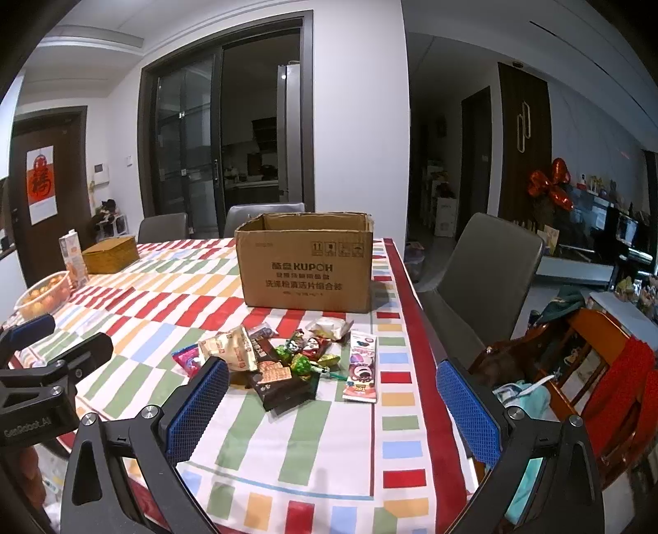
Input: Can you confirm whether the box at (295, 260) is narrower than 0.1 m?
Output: No.
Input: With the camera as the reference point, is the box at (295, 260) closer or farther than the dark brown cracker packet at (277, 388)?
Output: Farther.
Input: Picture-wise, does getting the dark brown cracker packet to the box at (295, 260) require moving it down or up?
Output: Up.
